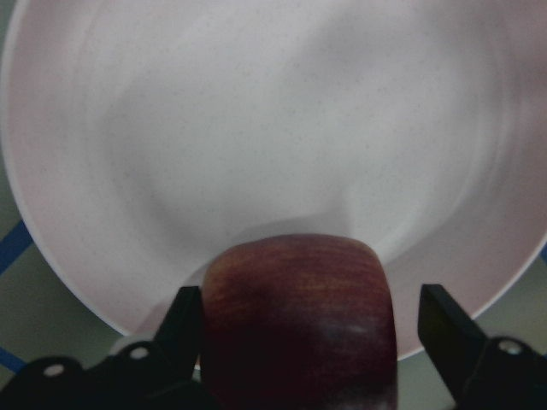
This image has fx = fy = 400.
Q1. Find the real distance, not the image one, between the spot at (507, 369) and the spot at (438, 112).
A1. Roughly 3.9 in

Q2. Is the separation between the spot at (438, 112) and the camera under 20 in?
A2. Yep

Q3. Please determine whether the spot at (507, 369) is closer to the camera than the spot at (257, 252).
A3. Yep

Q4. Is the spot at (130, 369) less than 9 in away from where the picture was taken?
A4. Yep

